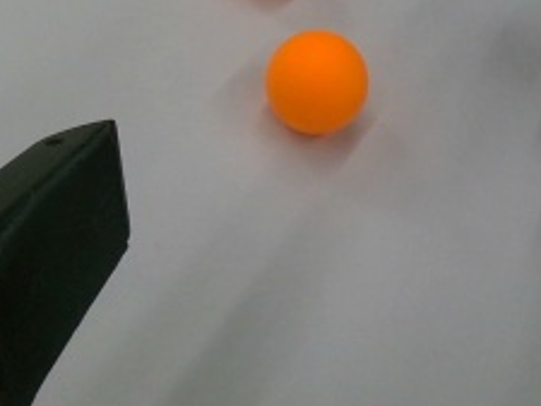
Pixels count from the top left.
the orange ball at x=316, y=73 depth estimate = 19.1 cm
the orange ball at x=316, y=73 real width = 3.7 cm
